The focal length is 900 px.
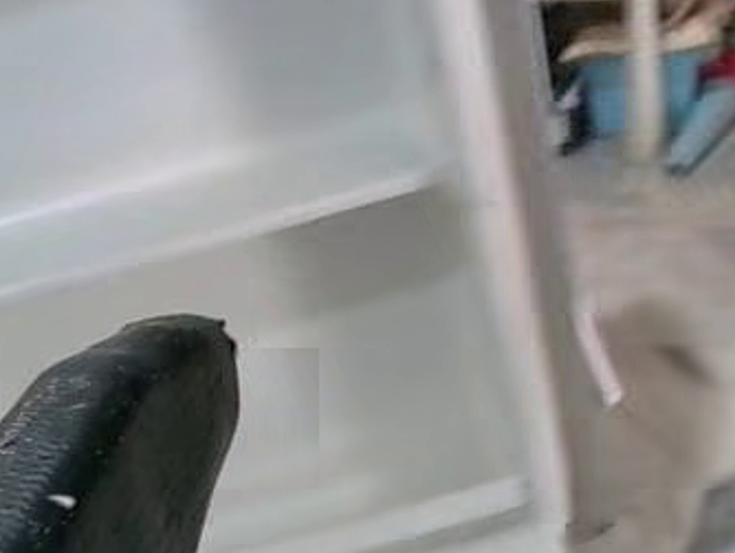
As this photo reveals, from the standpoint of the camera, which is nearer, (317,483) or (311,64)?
(311,64)

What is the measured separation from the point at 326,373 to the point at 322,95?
0.186 meters

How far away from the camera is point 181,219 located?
49.0cm

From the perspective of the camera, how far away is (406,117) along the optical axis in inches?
18.47

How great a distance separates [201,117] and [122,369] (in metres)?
0.430

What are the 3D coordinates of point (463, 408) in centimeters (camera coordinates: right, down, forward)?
(6.3, 8.7, 58.2)

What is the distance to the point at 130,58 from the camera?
48.1 cm

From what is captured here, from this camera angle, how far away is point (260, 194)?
0.482 m

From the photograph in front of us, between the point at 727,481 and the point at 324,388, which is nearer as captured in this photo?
the point at 324,388

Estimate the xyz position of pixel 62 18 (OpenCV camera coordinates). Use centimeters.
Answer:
(-15.0, -12.7, 47.1)

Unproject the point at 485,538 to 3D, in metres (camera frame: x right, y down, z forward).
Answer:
(0.080, 0.178, 0.596)

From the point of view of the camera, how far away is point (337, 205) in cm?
46.6

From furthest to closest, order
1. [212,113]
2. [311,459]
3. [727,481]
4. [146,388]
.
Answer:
[727,481] → [311,459] → [212,113] → [146,388]

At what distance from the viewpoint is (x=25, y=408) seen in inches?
3.11

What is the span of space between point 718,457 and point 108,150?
0.815 metres

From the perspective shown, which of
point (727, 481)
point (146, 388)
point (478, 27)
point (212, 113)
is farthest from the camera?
point (727, 481)

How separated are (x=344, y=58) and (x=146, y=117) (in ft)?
0.366

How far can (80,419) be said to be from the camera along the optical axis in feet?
0.237

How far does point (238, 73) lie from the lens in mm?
483

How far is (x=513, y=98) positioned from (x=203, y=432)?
1.190ft

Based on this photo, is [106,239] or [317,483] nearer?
[106,239]

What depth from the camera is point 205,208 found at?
0.489 meters

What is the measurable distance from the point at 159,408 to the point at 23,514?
0.018 metres
